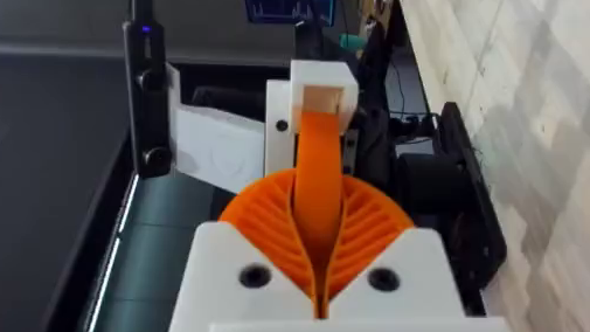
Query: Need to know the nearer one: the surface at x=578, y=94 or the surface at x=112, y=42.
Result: The surface at x=578, y=94.
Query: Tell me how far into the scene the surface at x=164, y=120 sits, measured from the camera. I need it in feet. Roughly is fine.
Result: 1 ft.
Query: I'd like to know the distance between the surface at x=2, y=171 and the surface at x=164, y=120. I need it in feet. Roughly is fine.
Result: 7 ft.
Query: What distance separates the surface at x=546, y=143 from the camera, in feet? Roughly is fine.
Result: 1 ft.
